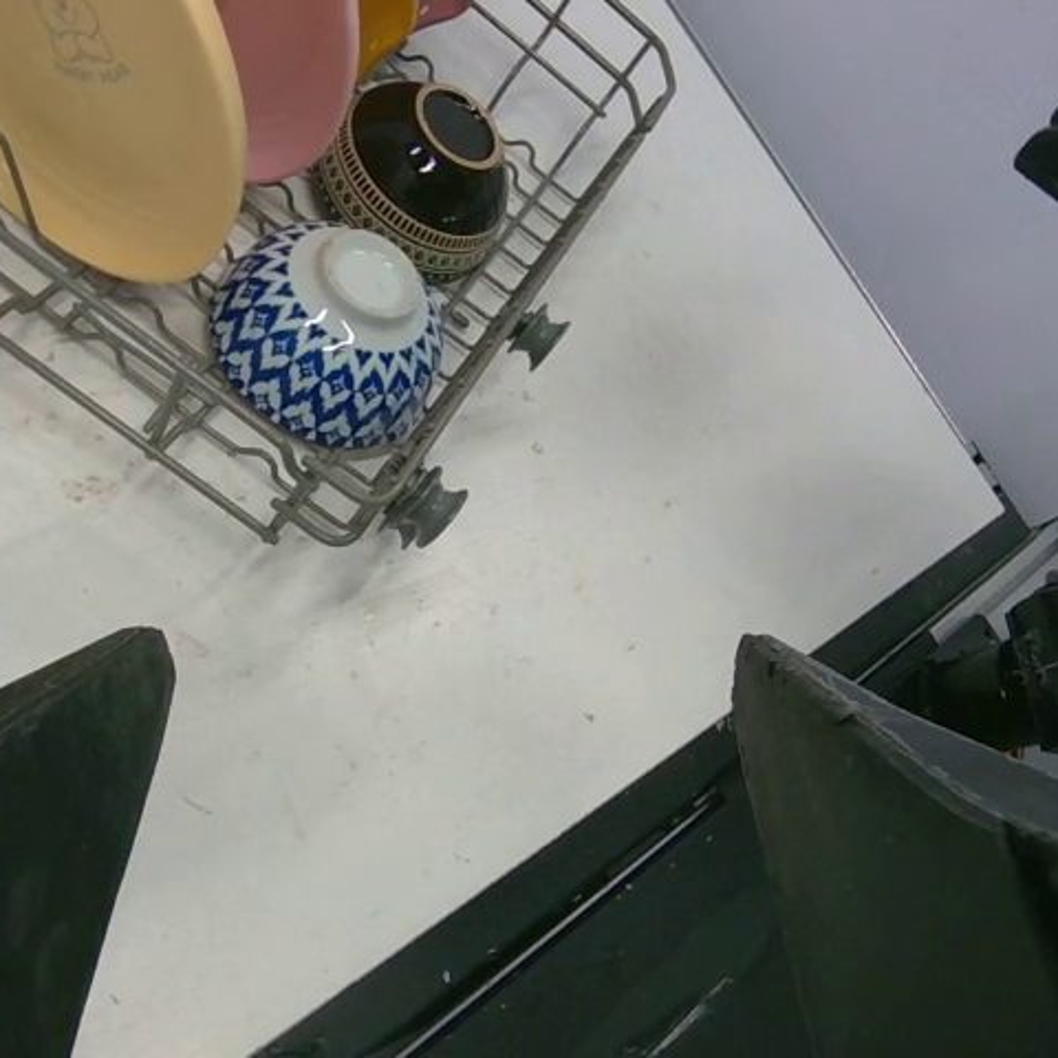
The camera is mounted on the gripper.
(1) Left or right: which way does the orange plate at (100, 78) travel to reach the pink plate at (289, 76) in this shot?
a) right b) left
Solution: a
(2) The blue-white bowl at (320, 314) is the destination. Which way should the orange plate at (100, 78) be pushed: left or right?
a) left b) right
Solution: b
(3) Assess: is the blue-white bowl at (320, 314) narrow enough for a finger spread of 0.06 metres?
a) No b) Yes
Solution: a
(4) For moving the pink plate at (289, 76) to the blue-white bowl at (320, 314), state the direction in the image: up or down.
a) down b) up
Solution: a
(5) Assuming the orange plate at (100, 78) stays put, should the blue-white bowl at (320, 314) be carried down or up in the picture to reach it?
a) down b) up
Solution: b
